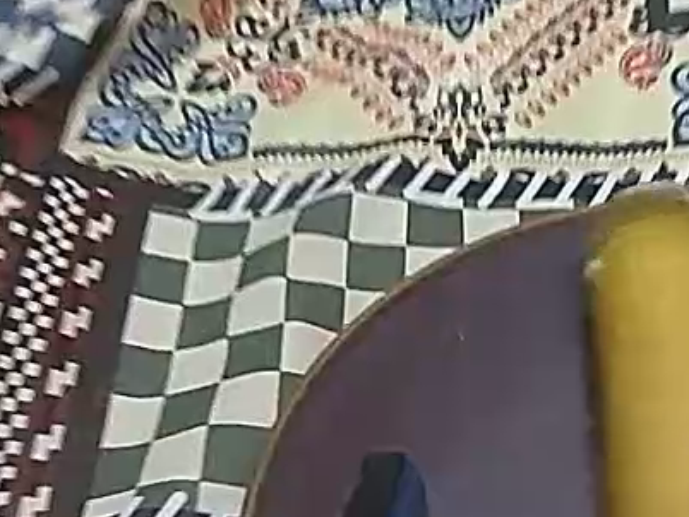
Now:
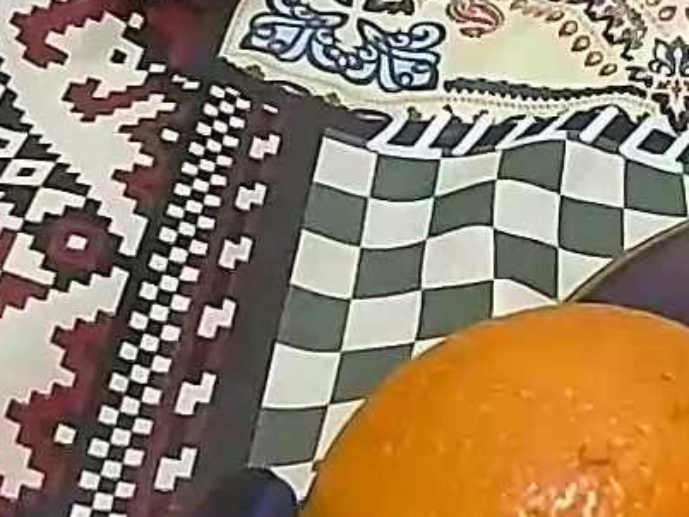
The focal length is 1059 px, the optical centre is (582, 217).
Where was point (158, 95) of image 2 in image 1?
[9, 193]
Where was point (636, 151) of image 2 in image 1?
[419, 193]
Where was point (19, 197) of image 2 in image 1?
out of view
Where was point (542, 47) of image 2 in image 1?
[337, 108]
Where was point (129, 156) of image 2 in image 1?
out of view
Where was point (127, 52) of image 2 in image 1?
out of view
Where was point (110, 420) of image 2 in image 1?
out of view
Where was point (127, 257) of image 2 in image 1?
out of view
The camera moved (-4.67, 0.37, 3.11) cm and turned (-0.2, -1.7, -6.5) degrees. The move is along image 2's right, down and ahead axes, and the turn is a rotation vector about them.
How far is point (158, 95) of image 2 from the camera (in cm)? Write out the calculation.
In image 1: (9, 193)
Lens distortion: too large to triangulate
Depth ≈ 21.8 cm
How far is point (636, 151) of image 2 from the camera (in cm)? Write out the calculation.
In image 1: (419, 193)
Lens distortion: small
Without the rotation = (419, 193) rotated by (0.2, 1.7, 6.5) degrees = (455, 173)
Shift in x = 455 - 636 = -181 px
Pixels from centre = 455 - 582 = -127 px
Depth = (focal length × move right - pixels from centre × move ahead) / shift = (1059 × (-4.67) - (-127) × 3.11) / (-181) = (-4945.53 - (-394.97)) / (-181) = -4550.56 / (-181) = 25.1 cm
